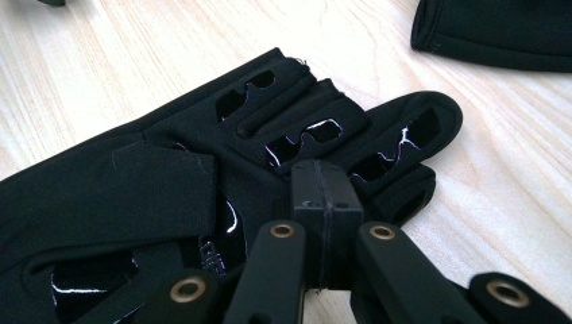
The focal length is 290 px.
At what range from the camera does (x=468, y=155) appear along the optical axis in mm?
124

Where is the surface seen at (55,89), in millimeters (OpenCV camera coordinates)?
(-122, -38, 154)

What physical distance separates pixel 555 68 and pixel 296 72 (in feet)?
0.40

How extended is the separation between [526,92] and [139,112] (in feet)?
0.60

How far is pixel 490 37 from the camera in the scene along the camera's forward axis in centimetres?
13.1

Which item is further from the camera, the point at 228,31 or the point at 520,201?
the point at 228,31

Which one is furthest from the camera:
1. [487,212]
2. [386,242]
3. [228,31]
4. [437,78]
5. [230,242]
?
[228,31]

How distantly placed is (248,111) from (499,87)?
0.387 feet

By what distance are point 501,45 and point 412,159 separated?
0.244 ft

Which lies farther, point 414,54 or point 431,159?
point 414,54

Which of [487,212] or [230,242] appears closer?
[230,242]

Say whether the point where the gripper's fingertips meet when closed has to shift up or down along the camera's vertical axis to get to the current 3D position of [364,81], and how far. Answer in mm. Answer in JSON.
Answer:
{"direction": "up", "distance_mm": 45}

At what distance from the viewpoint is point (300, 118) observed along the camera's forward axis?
0.11 meters

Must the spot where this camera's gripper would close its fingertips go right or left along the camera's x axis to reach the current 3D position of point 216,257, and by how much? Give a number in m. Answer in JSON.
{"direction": "left", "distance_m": 0.030}

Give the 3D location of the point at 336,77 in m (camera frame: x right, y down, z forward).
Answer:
(0.025, -0.041, 0.144)

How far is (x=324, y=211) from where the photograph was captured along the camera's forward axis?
0.07 metres

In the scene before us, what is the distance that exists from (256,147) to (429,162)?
7.5 cm

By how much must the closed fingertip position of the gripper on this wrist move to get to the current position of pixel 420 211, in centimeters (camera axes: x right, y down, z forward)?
(4.5, 1.3, 0.4)

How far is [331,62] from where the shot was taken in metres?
0.15

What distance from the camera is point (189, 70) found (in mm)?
152

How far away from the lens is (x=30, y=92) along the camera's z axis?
15.5cm

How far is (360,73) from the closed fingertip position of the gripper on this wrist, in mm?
66

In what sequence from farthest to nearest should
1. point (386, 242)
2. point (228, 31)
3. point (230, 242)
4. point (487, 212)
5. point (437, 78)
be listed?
point (228, 31) > point (437, 78) > point (487, 212) > point (230, 242) > point (386, 242)

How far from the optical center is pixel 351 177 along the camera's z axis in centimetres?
9.7

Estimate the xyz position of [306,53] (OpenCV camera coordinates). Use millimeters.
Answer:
(11, -56, 151)

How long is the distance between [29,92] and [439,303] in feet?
0.67

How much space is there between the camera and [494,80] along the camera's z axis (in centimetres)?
13.8
